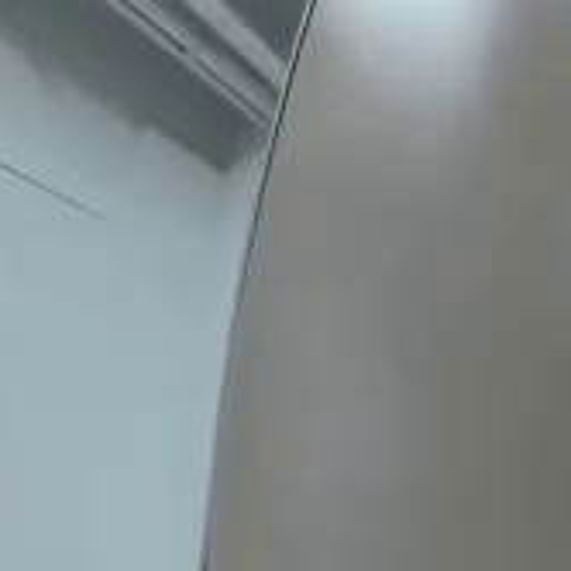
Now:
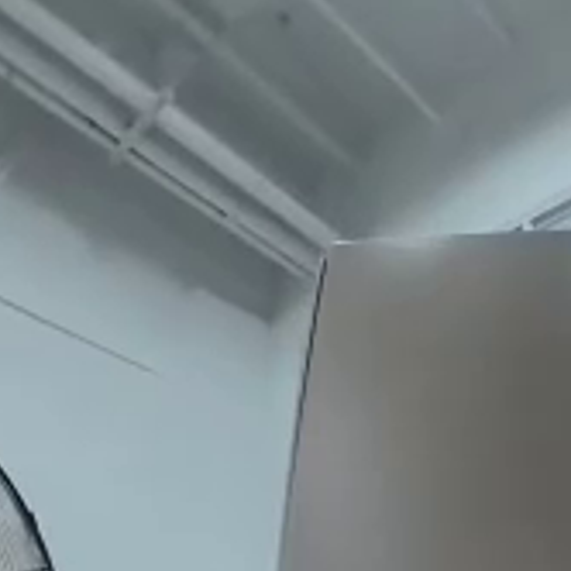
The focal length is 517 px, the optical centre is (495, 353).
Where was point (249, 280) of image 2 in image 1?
[204, 122]
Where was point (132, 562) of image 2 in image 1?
[66, 412]
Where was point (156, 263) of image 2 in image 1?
[106, 97]
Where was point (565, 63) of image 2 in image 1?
out of view
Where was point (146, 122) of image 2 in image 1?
out of view
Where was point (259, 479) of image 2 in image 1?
[199, 334]
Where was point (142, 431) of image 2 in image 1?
[81, 277]
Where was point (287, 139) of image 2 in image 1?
out of view
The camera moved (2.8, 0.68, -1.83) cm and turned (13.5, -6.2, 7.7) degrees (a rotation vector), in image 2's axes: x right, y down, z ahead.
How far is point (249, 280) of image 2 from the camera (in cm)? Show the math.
Match in image 1: (204, 122)
Lens distortion: too large to triangulate
Estimated depth ~ 250.2 cm
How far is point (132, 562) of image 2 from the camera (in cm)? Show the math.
Match in image 1: (66, 412)
Lens distortion: too large to triangulate
Estimated depth ~ 146.1 cm
